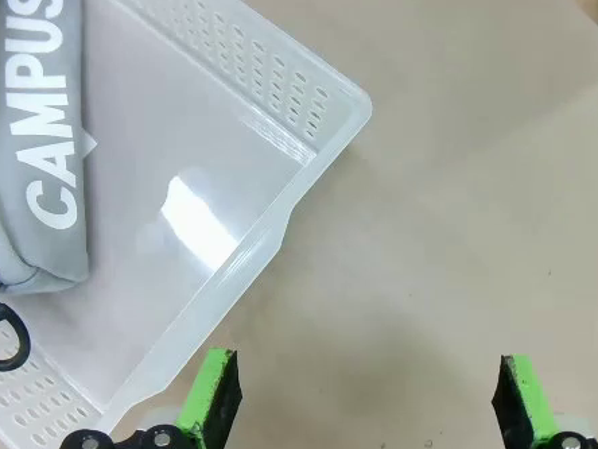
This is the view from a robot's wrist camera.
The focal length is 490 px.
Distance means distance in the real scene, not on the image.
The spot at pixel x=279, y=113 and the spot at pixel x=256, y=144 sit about 0.9 in from each other.
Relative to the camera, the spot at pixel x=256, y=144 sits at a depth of 10.1 in.
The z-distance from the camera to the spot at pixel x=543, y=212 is 9.5 in.
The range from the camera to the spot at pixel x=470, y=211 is 9.7 in.
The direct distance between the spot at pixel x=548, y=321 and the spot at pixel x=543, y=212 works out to 2.3 in.
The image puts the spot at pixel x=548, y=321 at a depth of 9.1 in.
